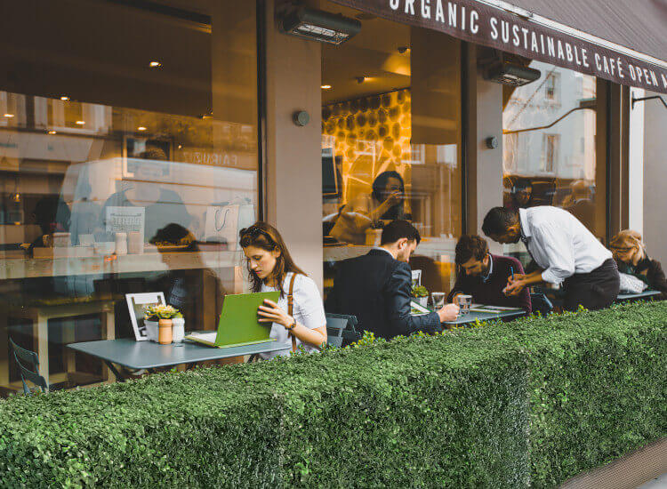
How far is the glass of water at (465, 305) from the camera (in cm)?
472.3
